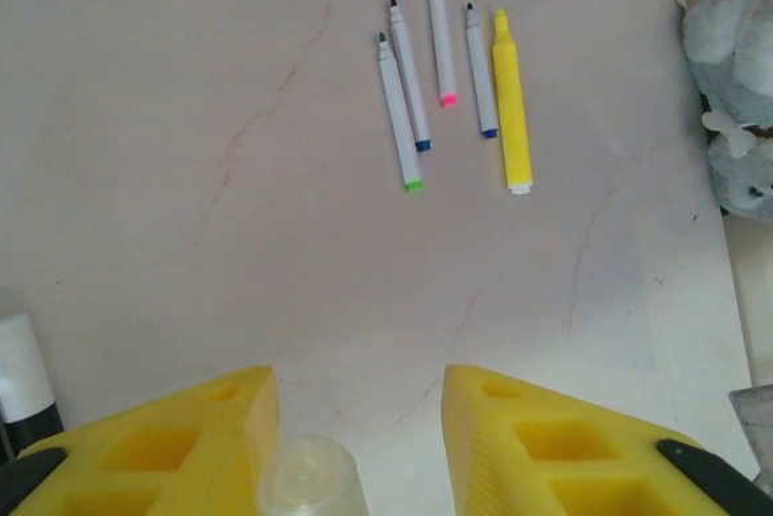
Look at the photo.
Expressed in the hand's own frame, the displacement to the yellow marker at pixel column 504, row 53 is 9.5 centimetres to the right, 1.2 centimetres up and 27.4 centimetres forward.
To line the gripper up with the small white cylinder at pixel column 5, row 341, it needs to move 11.0 centimetres to the left.
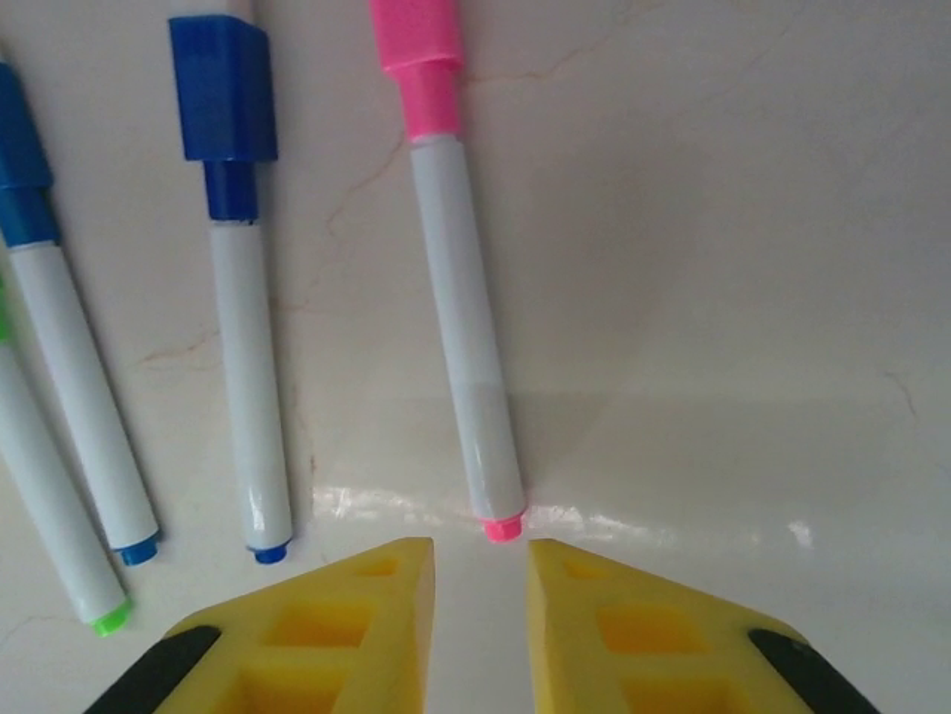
Expressed in the hand's own frame, the displacement to the white pen at pixel column 418, row 30 is 1.0 centimetres to the left, 7.7 centimetres up and 3.6 centimetres forward.
